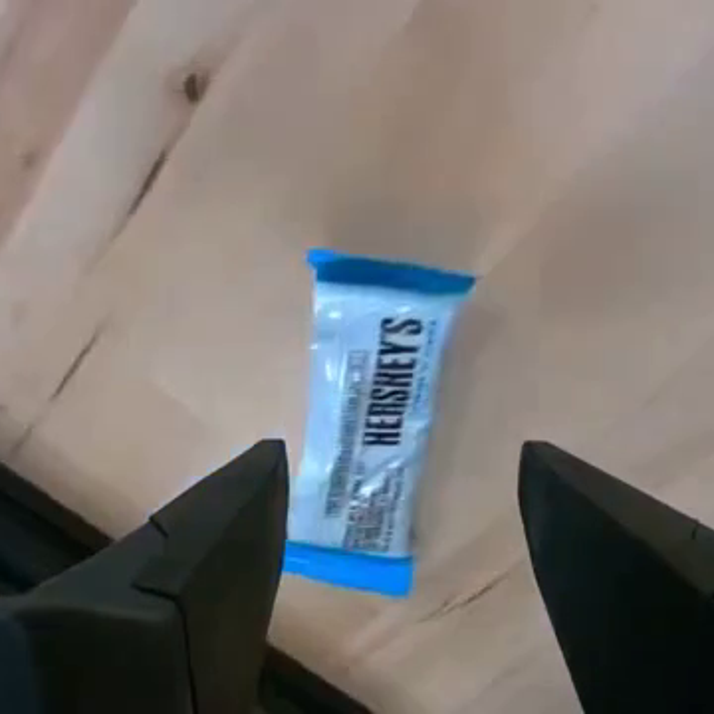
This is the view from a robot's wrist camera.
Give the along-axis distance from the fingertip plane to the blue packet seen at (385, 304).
about 27 millimeters
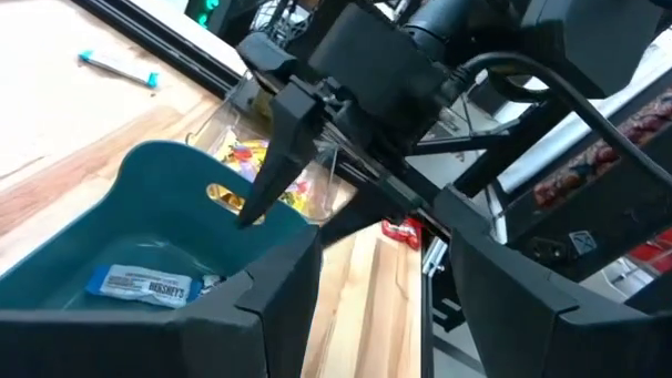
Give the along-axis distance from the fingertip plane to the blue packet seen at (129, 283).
about 170 millimeters
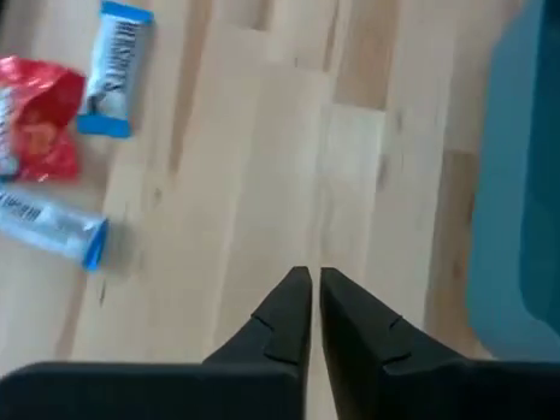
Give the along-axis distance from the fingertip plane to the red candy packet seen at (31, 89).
about 159 millimeters
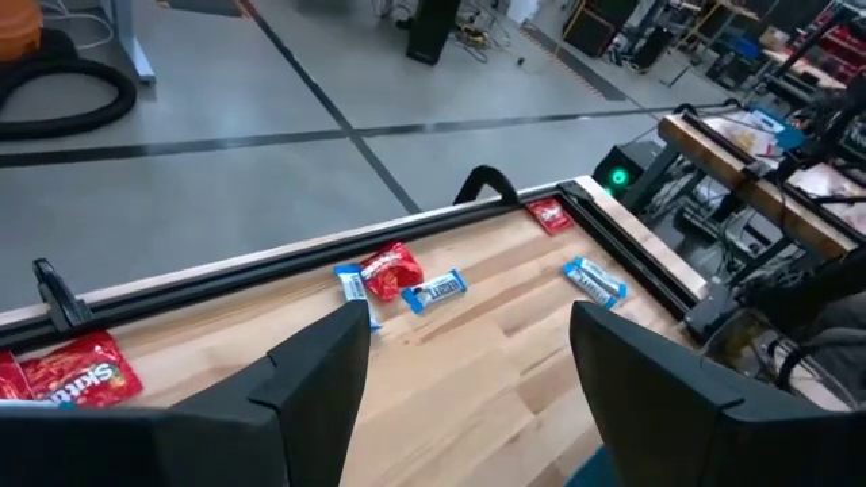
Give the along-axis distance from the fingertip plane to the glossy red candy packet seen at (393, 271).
about 402 millimeters
